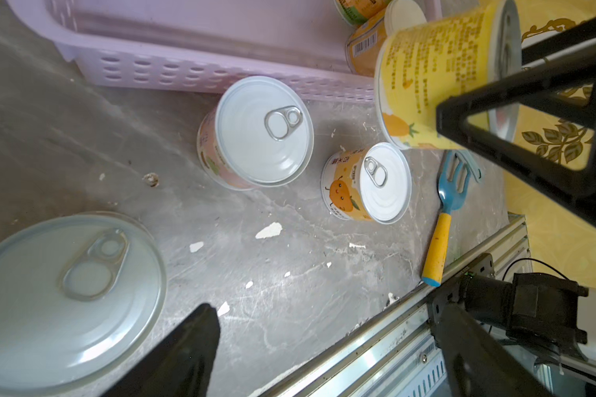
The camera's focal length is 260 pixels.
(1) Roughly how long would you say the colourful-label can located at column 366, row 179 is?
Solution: 0.10 meters
